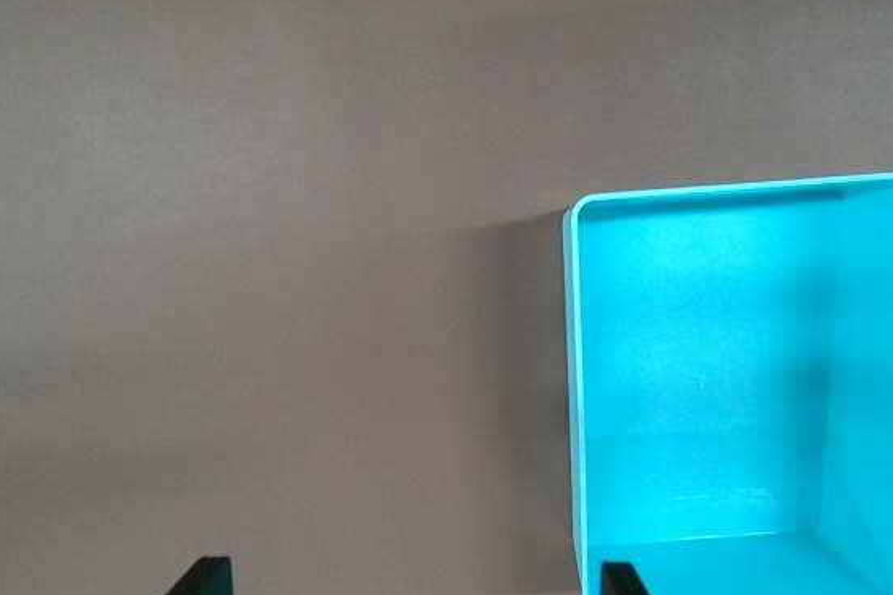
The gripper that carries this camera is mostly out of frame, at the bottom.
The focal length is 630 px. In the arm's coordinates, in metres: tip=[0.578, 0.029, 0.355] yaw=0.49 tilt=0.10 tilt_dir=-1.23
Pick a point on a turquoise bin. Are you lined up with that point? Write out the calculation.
Turquoise bin: at (753, 320)
Going straight down, the gripper lands at: (452, 327)
Offset right in the image ~ 0.249 m
Offset up in the image ~ 0.003 m
Image right, in the arm's axes = (cos(yaw), sin(yaw)) = (cos(0.49), sin(0.49)) = (0.882, 0.471)
Image up, in the arm's axes = (-sin(yaw), cos(yaw)) = (-0.471, 0.882)
Move = offset right * image right + offset up * image up = 0.249 * (0.882, 0.471) + 0.003 * (-0.471, 0.882) = (0.218, 0.120) m
Target = tip + move = (0.578, 0.029) + (0.218, 0.120) = (0.796, 0.149) m
Length of the move = sqrt(0.218**2 + 0.120**2) = 0.249 m
Lined up (within 0.02 m)? 0.249 >= 0.02, so no
